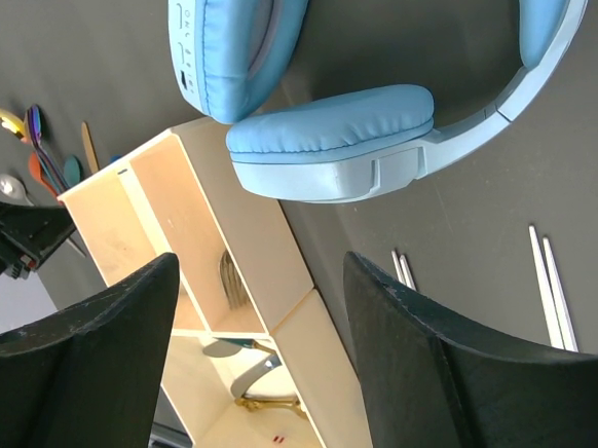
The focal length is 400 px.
Query: How far apart sideways are the gripper tips and the headphones at [332, 145], and in what direction?
A) left by 3 cm
B) right by 3 cm
Result: B)
Query: Determine if the end effector, advanced 4 cm along its pointing direction, would still be short of the headphones at [332, 145].
A) No
B) Yes
Result: B)
